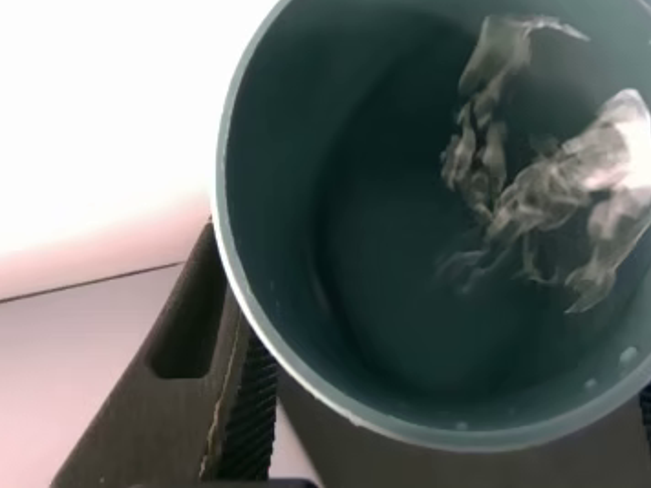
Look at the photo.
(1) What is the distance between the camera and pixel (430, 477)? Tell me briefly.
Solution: Close to 39.0 cm.
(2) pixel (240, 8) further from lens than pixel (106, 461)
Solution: Yes
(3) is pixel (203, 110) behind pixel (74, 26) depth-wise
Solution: Yes
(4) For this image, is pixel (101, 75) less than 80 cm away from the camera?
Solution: Yes
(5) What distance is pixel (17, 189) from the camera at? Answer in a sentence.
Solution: It's 44.9 cm away.
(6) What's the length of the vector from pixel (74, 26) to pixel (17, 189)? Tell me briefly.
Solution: Around 15.1 cm, point to point.
